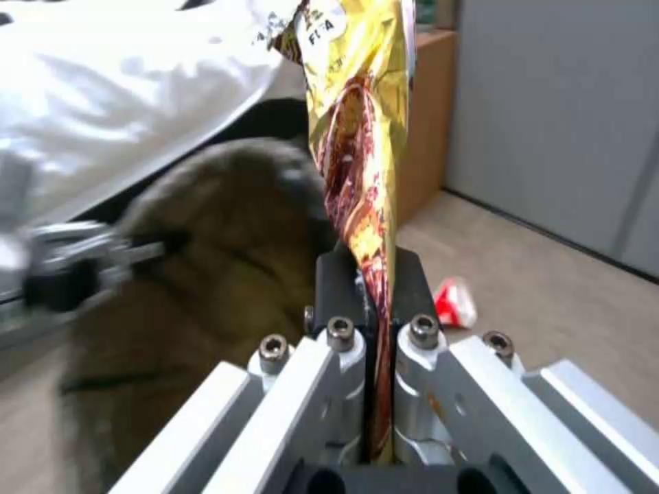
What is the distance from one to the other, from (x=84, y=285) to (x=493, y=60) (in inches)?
43.82

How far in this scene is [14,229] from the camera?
0.219 metres

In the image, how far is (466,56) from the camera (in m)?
1.061

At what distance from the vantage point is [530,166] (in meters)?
1.025

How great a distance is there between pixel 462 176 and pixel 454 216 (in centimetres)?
14.7

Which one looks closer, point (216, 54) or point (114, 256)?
point (114, 256)

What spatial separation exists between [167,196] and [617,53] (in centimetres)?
102.7

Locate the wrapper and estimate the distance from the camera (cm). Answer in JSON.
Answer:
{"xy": [360, 138], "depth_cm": 11.4}

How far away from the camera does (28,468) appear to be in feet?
2.136

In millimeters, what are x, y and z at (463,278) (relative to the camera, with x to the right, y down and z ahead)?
(373, 69, 936)

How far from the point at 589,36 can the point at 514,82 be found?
0.621 ft

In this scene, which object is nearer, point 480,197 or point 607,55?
point 607,55

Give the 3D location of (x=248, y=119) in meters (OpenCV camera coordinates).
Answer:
(-0.241, -0.275, 0.967)

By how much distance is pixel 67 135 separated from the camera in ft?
2.308

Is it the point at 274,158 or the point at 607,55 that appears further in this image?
the point at 607,55

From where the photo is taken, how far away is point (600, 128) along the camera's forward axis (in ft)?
2.842

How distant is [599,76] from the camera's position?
0.834 metres

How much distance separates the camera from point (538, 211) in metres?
1.051
